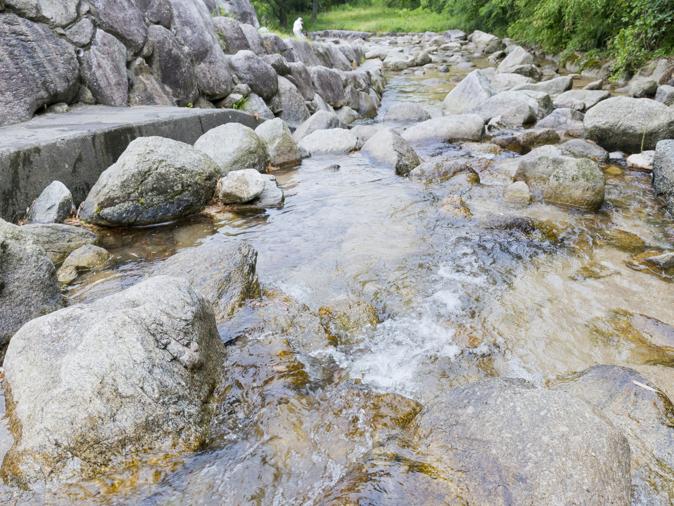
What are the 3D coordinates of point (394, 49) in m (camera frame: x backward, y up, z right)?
(-30.12, 15.07, 4.27)

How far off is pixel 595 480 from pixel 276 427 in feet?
5.34

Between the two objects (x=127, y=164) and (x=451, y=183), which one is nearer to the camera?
(x=127, y=164)

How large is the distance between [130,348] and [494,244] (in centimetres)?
388

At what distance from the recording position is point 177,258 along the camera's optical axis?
3.96 metres

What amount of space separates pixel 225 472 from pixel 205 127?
21.5 feet

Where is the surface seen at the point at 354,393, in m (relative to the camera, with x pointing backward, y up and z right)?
(-2.70, -0.92, 0.12)

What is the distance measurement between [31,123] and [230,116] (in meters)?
3.29

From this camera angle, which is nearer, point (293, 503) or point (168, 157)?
point (293, 503)

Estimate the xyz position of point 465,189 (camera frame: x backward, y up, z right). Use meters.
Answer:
(-6.43, 1.00, 2.05)

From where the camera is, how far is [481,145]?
8.69 m

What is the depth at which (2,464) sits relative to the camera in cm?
210

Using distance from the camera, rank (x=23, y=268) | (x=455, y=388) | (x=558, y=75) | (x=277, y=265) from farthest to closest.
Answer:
(x=558, y=75) → (x=277, y=265) → (x=23, y=268) → (x=455, y=388)

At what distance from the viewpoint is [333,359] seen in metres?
3.08

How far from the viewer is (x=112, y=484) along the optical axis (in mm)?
2041

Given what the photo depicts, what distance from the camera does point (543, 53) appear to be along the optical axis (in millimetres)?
20642

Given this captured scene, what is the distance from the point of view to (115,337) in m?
2.29

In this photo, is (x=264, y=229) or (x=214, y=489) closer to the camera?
(x=214, y=489)

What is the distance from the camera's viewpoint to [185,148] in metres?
5.47

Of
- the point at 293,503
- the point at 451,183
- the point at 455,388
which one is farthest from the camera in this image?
the point at 451,183

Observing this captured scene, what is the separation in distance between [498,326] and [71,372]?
302cm

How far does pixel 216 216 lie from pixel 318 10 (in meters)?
48.0

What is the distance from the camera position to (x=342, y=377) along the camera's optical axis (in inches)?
114
